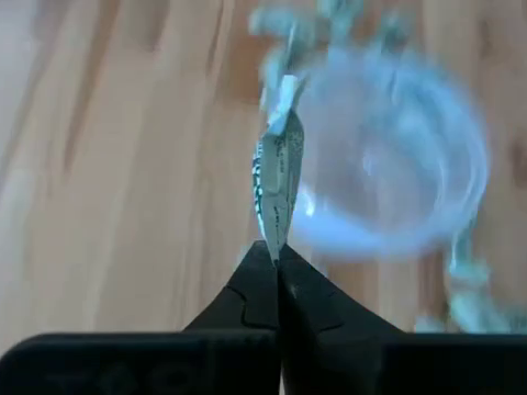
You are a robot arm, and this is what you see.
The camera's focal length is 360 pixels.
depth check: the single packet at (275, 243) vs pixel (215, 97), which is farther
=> pixel (215, 97)
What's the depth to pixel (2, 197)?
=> 9.5 inches
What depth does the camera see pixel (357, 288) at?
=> 9.2 inches
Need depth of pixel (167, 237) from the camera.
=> 9.4 inches
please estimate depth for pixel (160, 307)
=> 8.8 inches
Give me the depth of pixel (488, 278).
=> 9.5 inches
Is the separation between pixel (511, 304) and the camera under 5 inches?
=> no
